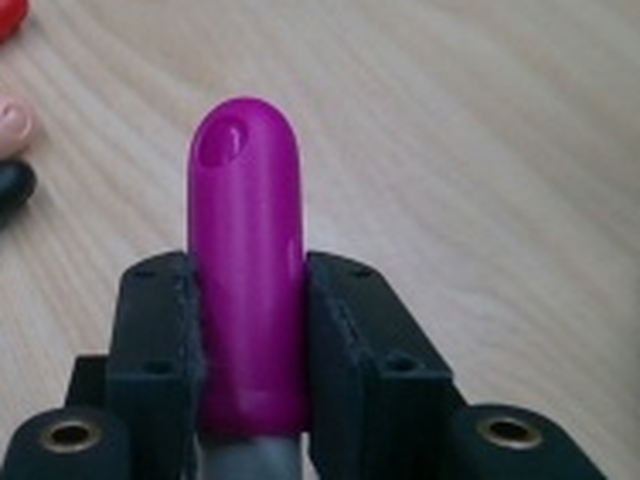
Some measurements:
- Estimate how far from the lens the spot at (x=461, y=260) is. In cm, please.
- 21.6 centimeters
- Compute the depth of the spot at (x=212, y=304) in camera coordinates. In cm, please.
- 10.0 centimeters
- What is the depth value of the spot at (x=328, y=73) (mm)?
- 253 millimeters
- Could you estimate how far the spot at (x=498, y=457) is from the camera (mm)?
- 68 millimeters
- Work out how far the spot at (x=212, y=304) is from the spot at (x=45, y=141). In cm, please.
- 13.6 centimeters
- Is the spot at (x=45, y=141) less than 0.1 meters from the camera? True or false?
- false
